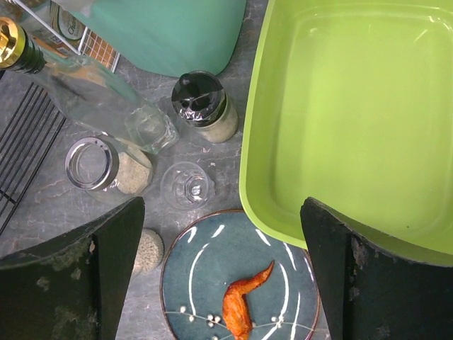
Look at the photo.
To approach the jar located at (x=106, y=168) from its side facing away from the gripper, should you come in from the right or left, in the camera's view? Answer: left
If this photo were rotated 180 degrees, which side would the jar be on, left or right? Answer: right
